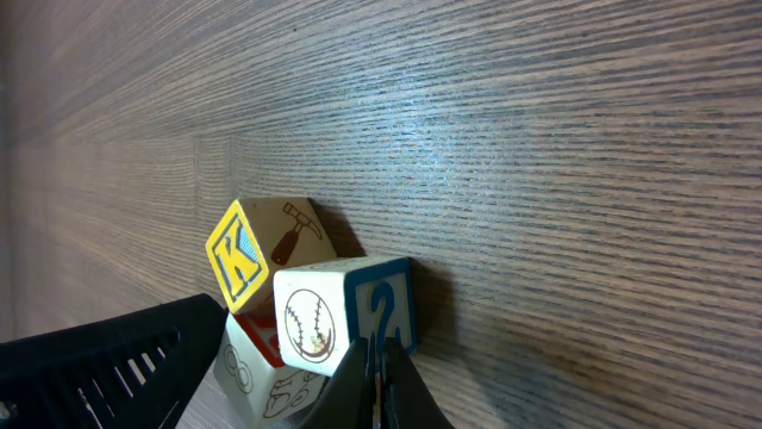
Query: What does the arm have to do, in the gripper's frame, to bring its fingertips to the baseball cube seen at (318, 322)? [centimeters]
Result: Left by 1.6cm, up by 0.1cm, forward by 1.0cm
